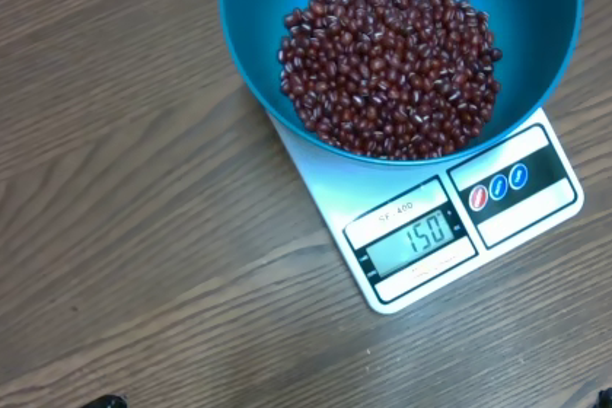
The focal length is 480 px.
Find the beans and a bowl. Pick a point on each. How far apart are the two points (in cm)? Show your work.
Beans: pixel (391, 70), depth: about 25.2 cm
Bowl: pixel (545, 54), depth: about 23.5 cm
Difference in the image plane: about 7.6 cm
Depth difference = 25.2 - 23.5 = 1.7 cm
Total distance = sqrt(difference in the image plane^2 + depth difference^2) = sqrt(7.6^2 + 1.7^2) = 7.8 cm
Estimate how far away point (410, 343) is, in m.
0.302
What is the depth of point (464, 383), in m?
0.300
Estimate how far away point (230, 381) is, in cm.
29.9
